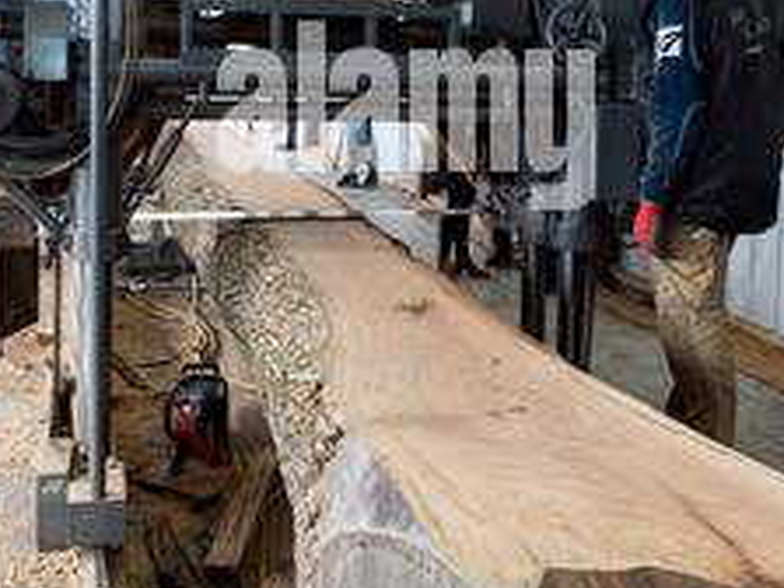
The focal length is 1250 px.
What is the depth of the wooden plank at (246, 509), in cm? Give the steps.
Edge pixels: (270, 448), (216, 571)
Real size ≈ 39.0 cm
Apparent size = √((270 - 216)² + (571 - 448)²) = 134 px
Depth = focal length · real size / apparent size = 1250 · 39.0 / 134 = 363.8 cm
